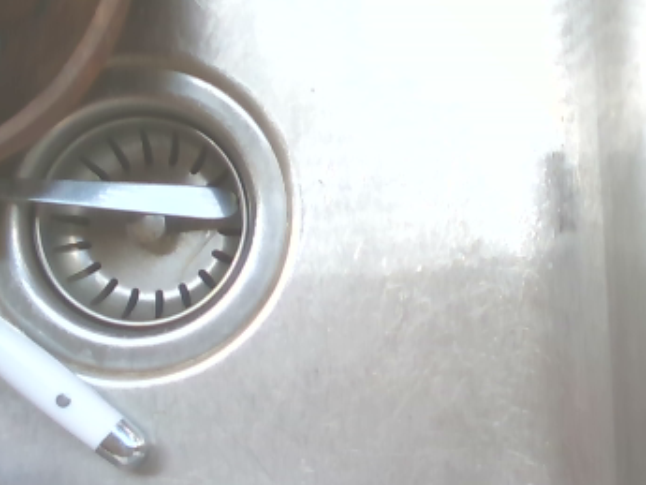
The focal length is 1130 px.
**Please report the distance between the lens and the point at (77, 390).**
Approximately 40.6 centimetres

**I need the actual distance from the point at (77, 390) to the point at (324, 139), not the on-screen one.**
Approximately 12.5 centimetres

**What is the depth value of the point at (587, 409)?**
Approximately 39.7 centimetres

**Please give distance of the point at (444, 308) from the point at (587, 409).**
Approximately 6.2 centimetres

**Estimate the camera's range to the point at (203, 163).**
Approximately 44.2 centimetres

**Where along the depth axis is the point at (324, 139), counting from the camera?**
Approximately 42.0 centimetres

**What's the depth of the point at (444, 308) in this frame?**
Approximately 41.2 centimetres

